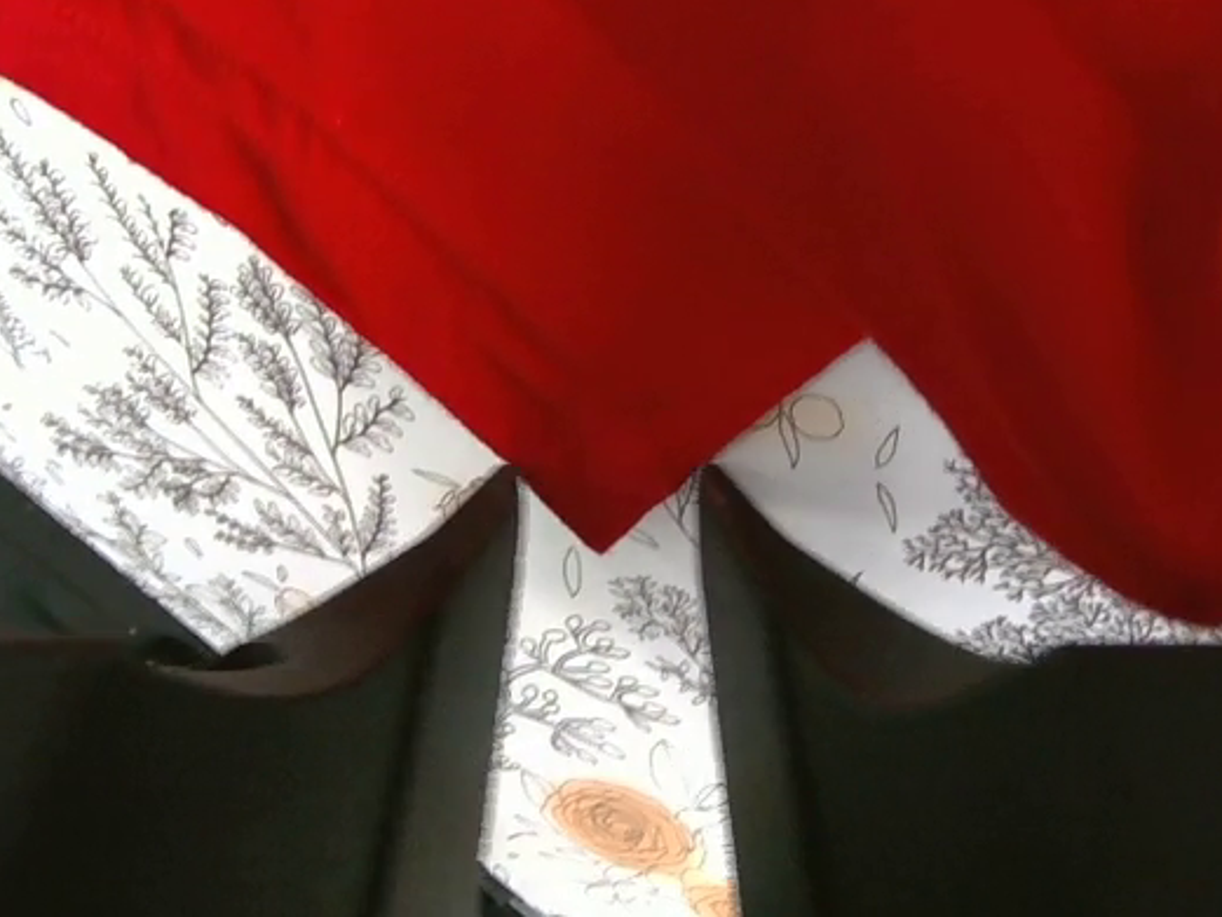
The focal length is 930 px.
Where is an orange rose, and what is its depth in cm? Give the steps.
Location: (611, 822)
Opposite edges: (553, 791), (688, 858)
Span in pixels = sqrt((688 - 553)**2 + (858 - 791)**2) = 151 px
Actual span ~ 3.7 cm
Depth = focal length * actual span / span in pixels = 930 * 3.7 / 151 = 22.8 cm
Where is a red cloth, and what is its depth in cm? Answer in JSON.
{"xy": [622, 97], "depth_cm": 11.2}
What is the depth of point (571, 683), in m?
0.198
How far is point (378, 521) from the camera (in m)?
0.186
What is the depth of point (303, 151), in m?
0.134
